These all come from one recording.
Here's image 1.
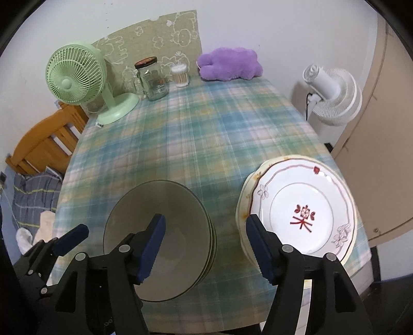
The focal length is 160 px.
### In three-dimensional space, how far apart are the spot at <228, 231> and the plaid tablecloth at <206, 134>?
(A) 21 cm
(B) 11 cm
A

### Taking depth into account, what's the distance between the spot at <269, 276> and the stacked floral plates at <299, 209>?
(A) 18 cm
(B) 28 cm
A

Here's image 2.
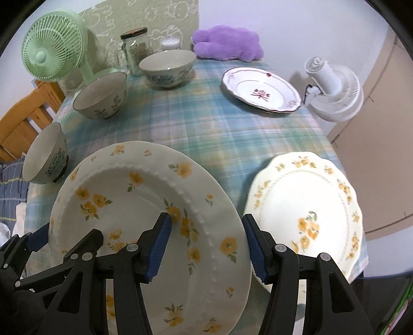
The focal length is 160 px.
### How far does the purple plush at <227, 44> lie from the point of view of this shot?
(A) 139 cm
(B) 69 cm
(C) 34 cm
C

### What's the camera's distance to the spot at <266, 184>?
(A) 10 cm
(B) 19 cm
B

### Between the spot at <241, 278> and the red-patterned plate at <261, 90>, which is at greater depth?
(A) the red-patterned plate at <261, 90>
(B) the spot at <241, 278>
A

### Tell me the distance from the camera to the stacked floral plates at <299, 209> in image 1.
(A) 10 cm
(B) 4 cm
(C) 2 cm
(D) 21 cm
D

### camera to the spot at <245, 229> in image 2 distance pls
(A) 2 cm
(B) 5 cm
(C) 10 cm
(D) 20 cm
C

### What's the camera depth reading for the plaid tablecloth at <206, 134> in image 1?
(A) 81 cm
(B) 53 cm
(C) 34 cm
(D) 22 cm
C

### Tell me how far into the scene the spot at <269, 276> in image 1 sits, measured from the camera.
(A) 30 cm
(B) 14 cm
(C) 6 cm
C

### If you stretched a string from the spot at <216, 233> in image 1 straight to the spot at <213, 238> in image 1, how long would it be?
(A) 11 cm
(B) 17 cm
A

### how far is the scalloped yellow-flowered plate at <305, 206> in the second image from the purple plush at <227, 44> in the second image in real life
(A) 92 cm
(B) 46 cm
B

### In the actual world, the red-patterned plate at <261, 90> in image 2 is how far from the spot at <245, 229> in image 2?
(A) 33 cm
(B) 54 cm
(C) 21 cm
A

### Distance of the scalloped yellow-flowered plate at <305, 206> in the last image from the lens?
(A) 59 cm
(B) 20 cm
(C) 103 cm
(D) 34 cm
B

